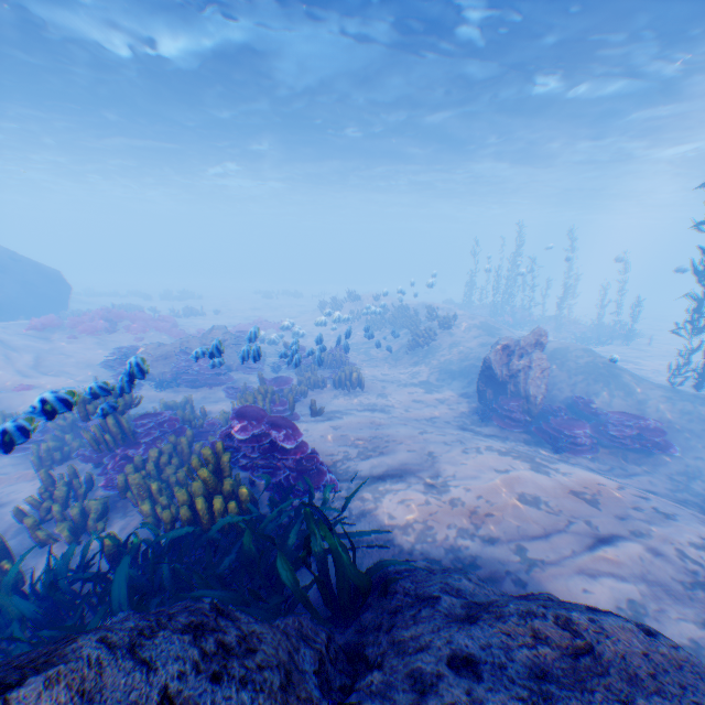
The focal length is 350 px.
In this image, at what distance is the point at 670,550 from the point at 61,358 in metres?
19.3

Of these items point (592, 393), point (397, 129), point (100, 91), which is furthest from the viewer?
point (397, 129)

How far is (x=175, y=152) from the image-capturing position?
94.0 feet

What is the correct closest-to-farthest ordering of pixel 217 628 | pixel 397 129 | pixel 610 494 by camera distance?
pixel 217 628
pixel 610 494
pixel 397 129

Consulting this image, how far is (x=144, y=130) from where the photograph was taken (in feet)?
77.5

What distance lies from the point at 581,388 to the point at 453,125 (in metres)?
17.5

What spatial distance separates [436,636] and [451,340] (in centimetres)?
1545

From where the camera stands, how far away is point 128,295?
3672 centimetres

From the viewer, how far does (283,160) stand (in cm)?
2989

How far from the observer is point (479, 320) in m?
18.5

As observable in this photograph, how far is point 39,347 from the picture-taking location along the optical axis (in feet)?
49.0

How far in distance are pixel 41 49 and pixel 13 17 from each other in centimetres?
215

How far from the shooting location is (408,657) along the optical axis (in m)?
2.35

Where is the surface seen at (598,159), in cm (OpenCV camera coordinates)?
(1862, -1462, 2666)

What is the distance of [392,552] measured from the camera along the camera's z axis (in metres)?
4.37

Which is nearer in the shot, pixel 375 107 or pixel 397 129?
pixel 375 107

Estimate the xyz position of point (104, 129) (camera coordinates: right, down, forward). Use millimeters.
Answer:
(-16681, -14980, 23672)

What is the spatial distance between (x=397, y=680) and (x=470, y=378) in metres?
13.1

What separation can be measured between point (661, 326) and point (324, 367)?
32043 millimetres

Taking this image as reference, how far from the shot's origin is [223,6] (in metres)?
11.5

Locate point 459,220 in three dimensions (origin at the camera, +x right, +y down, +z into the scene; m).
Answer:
(21.56, -26.42, 70.75)

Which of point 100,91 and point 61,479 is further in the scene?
point 100,91

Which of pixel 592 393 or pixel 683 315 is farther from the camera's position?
pixel 683 315
